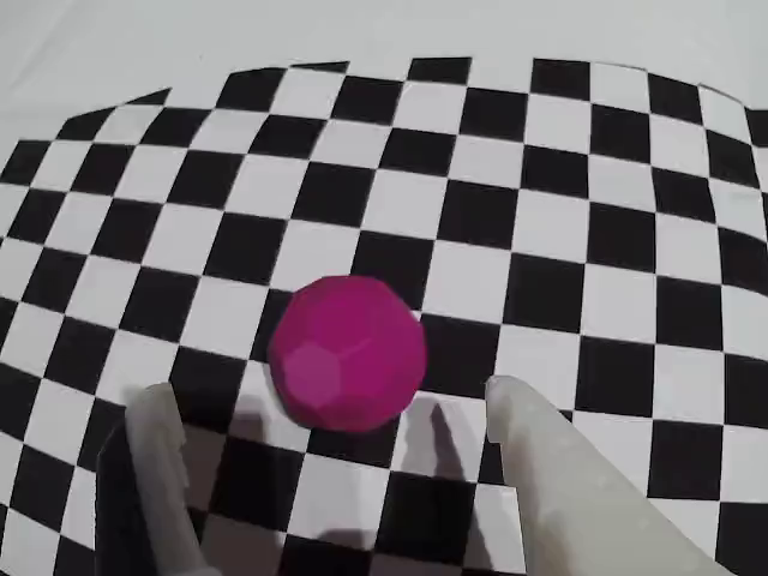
Operator: To put the checkered cloth at (561,213) where the pink ball is, should it go right or left in the photo?
Robot: left
Operator: The checkered cloth at (561,213) doesn't move. Which direction in the frame, up or down, does the pink ball have to travel to reach it?
Robot: up
Operator: Is the pink ball narrow enough for the jaws at an opening of 0.07 meters? True or false?
Robot: True.
